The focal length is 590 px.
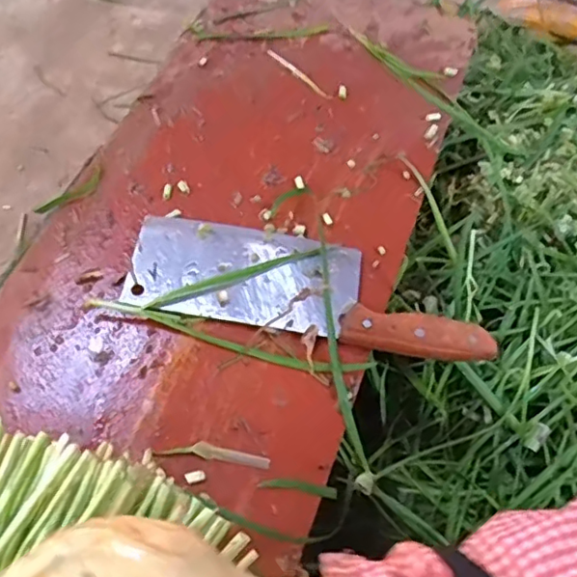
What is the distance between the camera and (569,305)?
546 millimetres

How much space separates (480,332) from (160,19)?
986mm

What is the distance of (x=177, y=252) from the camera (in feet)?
1.477

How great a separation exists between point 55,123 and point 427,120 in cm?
70.1

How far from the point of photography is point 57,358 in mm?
409

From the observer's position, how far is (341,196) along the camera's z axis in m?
0.500

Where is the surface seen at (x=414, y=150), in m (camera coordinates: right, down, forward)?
(0.115, -0.126, 0.536)

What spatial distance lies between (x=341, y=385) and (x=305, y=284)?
0.083 metres

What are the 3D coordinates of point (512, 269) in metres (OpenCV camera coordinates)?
(0.222, -0.019, 0.582)

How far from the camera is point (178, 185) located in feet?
1.599

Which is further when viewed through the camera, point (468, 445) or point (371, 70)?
point (371, 70)

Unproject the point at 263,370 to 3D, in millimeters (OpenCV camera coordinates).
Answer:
(-18, 59, 420)

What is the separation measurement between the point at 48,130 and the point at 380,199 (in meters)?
0.714

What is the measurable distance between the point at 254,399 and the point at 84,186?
237 millimetres

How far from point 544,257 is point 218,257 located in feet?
1.083

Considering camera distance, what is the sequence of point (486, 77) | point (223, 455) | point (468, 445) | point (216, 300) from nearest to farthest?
point (223, 455) → point (216, 300) → point (468, 445) → point (486, 77)

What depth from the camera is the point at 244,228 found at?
1.536ft

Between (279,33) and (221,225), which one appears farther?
(279,33)

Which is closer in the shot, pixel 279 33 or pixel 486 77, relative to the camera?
pixel 279 33

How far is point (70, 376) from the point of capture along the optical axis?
40.3 cm

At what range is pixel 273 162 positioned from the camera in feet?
1.656

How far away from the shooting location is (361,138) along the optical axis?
0.531 meters

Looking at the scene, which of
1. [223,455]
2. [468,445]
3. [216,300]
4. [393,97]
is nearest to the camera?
[223,455]
